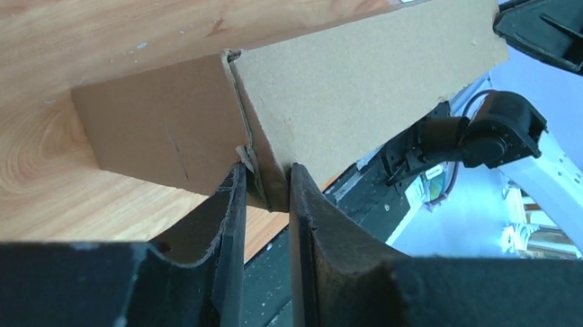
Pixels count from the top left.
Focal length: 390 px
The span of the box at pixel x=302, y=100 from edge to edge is 2.3 in.
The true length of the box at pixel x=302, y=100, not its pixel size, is 10.6 in.
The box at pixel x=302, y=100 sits 6.0 in from the camera.
